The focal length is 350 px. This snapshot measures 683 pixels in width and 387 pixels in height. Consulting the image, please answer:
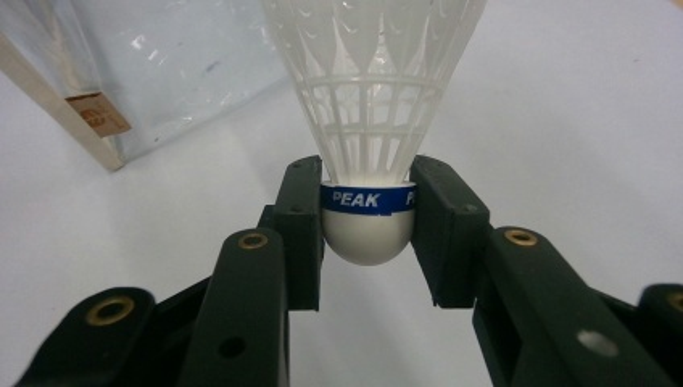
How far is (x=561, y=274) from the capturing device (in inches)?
2.49

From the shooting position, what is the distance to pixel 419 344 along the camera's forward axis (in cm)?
17.9

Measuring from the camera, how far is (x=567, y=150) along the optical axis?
20.3cm

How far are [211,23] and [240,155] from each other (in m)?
0.11

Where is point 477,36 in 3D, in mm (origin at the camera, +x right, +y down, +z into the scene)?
(91, -105, 233)

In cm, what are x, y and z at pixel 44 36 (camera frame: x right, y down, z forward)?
(-22.7, -12.0, 26.7)

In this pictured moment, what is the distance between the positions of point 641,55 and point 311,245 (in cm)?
25.8

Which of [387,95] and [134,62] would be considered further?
[134,62]

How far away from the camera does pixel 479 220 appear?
78mm

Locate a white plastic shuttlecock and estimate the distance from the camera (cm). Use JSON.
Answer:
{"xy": [368, 121], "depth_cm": 8.7}

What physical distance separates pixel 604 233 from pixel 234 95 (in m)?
0.24

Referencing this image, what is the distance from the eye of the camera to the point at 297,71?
0.09 meters

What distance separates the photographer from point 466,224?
78 mm

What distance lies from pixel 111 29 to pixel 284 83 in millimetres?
149

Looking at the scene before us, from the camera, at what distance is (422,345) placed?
0.18 m

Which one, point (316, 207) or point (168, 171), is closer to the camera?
point (316, 207)

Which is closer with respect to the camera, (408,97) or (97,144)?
(408,97)

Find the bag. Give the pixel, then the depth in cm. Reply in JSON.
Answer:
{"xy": [121, 55], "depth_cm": 25.6}

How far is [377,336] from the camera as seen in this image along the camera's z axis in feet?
0.60
